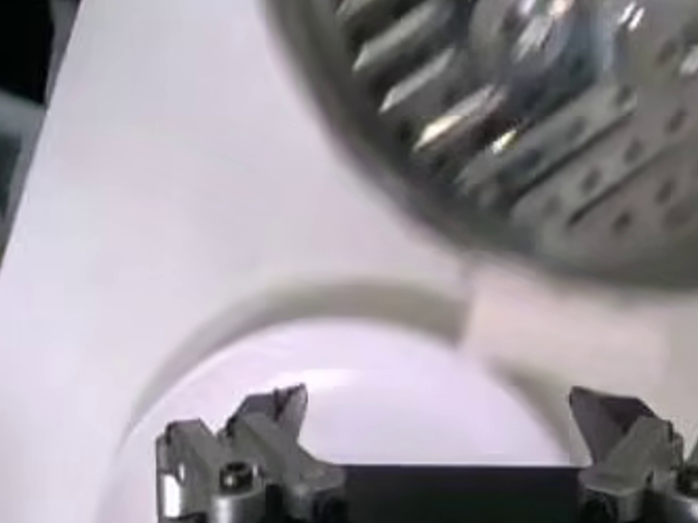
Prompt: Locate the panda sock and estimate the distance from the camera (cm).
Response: I can't spot any panda sock.

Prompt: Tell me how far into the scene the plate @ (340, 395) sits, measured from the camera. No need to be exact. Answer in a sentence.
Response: The plate @ (340, 395) appears at a camera distance of 44 centimeters.

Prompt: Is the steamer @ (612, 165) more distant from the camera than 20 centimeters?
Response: Yes.

